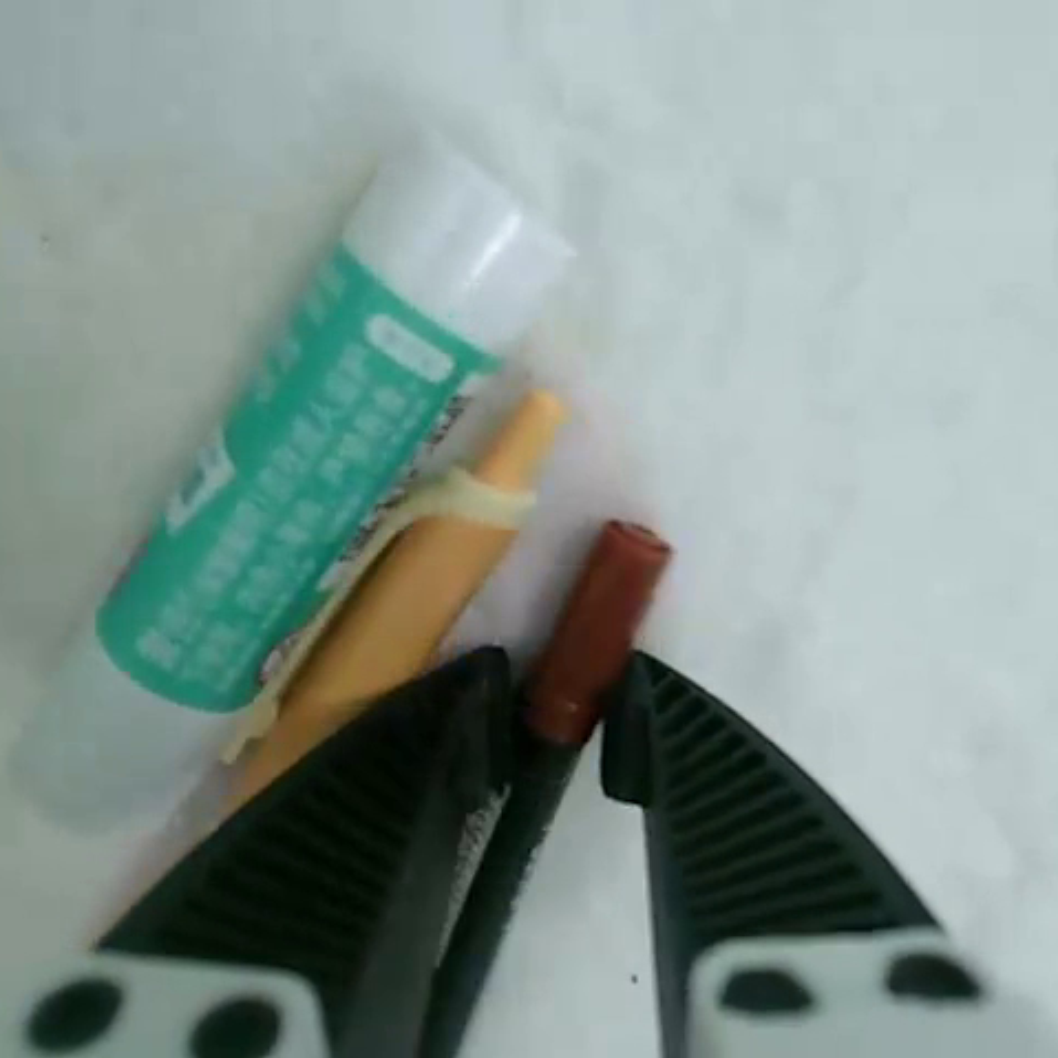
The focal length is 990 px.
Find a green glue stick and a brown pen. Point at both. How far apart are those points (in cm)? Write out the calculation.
Green glue stick: pixel (312, 487), depth ≈ 9.9 cm
Brown pen: pixel (588, 619), depth ≈ 12.7 cm
Gap across the image ≈ 3.2 cm
Depth gap = 12.7 − 9.9 = 2.8 cm
Straight-line distance = √(gap across the image² + depth gap²) = √(3.2² + 2.8²) = 4.3 cm
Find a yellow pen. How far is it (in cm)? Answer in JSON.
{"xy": [422, 597], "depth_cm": 11.6}
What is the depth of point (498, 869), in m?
0.132
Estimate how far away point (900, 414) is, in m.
0.120
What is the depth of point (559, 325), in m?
0.119
